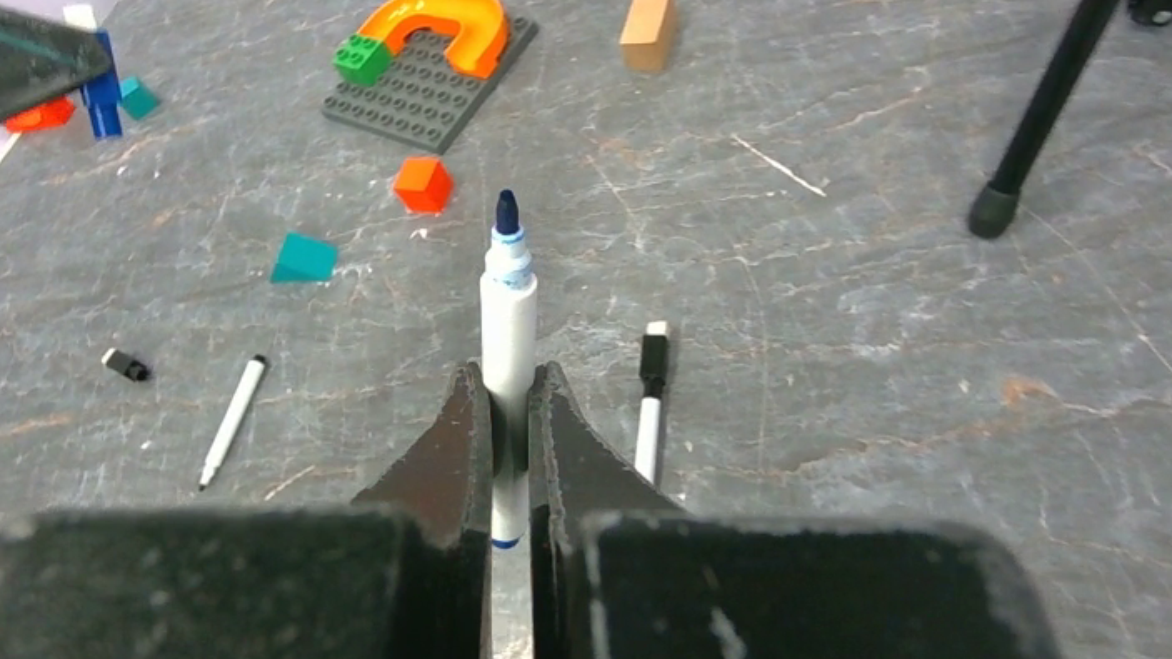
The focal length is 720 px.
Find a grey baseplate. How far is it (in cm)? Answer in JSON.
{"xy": [415, 109], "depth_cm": 51.8}
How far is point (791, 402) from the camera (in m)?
0.336
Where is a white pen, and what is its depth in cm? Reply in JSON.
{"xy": [254, 369], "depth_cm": 44.6}
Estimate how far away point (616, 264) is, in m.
0.407
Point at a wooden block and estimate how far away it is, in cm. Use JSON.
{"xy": [647, 35], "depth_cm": 45.8}
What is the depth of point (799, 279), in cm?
36.6
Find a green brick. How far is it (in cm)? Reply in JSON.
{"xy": [362, 55], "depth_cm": 53.9}
